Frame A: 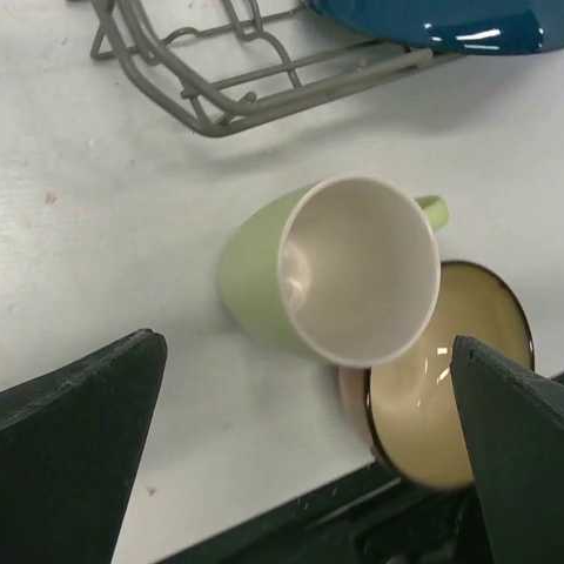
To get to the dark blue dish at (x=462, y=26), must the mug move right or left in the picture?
right

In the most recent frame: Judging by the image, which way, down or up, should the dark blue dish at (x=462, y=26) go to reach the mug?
down

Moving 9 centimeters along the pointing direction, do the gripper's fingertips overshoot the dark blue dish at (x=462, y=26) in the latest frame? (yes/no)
no

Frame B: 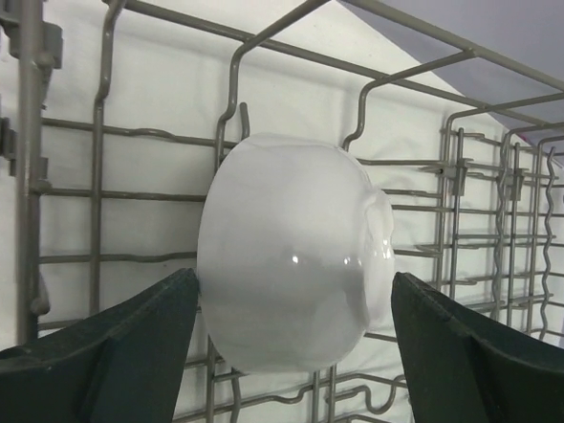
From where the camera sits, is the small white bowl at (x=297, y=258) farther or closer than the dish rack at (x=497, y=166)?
closer

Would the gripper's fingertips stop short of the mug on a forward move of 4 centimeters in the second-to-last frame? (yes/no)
yes

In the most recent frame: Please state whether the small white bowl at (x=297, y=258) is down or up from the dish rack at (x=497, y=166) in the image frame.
down

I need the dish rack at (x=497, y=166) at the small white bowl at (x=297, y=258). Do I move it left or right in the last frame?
left

